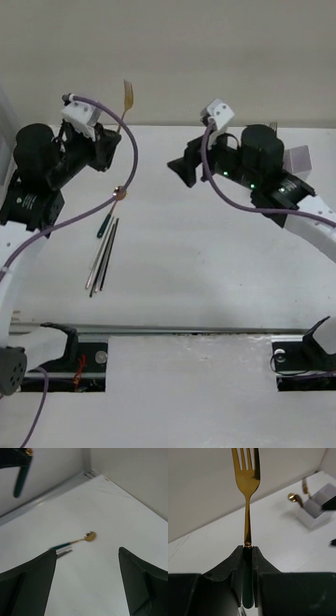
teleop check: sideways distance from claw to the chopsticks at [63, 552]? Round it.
left by 0.10 m
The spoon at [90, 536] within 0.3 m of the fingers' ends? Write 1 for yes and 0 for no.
0
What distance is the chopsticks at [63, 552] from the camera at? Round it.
0.51 m
